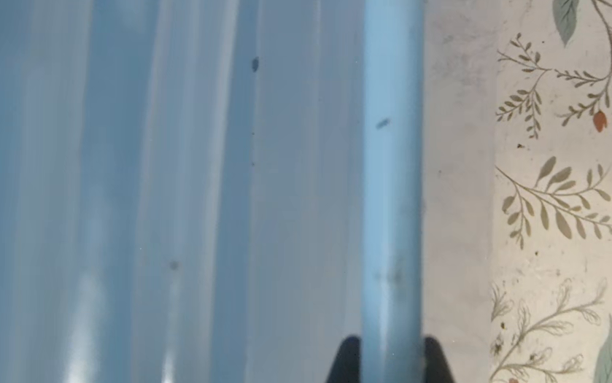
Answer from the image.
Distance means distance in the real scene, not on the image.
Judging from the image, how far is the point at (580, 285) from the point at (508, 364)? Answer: The distance is about 5.1 cm.
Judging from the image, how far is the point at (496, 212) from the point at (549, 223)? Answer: The distance is about 2.9 cm.
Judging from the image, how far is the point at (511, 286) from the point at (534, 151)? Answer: The distance is about 6.5 cm.
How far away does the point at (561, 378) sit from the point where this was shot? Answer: Looks like 24.3 cm.
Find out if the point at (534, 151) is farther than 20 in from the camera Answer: nope
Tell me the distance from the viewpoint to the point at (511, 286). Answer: I'd estimate 24.4 cm.
